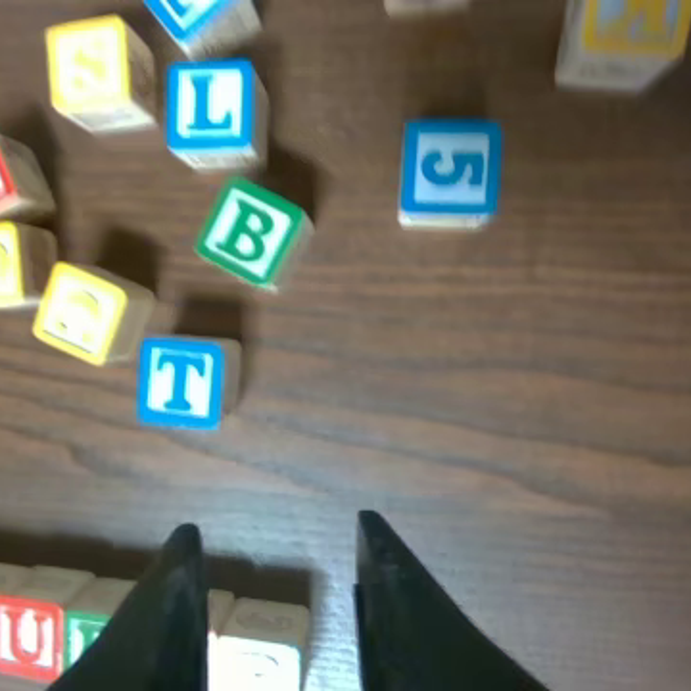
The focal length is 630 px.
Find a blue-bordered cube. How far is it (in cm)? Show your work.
Pixel: (452, 146)
Edge pixels: (449, 226), (453, 119)
Span in the image = √((453 - 449)² + (226 - 119)²) = 107 px
True span ≈ 3.4 cm
Distance from the camera = focal length · true span / span in the image = 630 · 3.4 / 107 = 20.0 cm
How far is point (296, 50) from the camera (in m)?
0.238
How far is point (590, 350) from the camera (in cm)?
22.2
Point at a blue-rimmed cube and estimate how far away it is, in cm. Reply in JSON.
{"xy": [217, 116], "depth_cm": 21.5}
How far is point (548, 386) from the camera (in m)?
0.225
